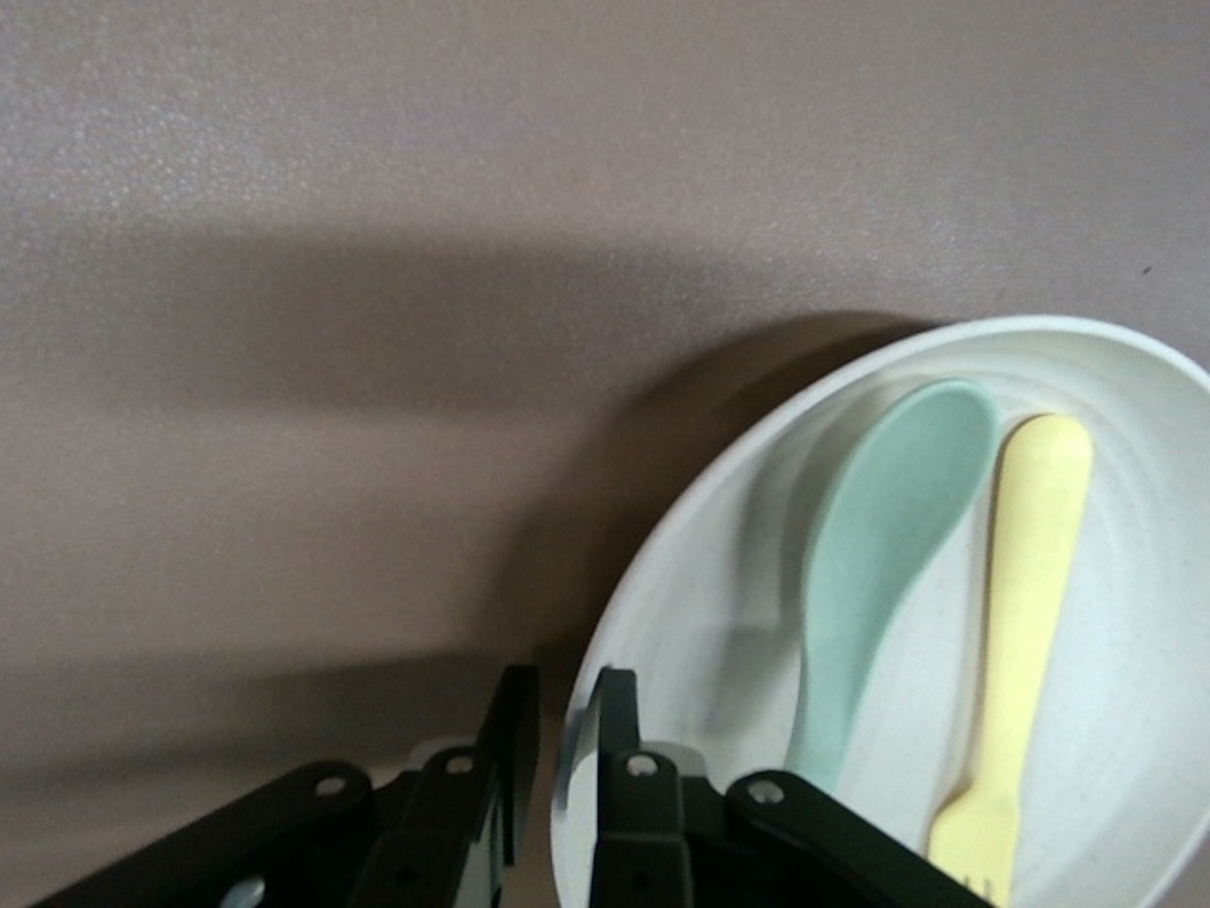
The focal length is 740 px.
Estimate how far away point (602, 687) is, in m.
0.152
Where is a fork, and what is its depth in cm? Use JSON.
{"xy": [1031, 606], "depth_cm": 18.9}
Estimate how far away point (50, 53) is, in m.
0.110
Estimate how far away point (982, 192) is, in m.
0.170
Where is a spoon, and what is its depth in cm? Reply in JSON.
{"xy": [880, 549], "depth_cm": 16.6}
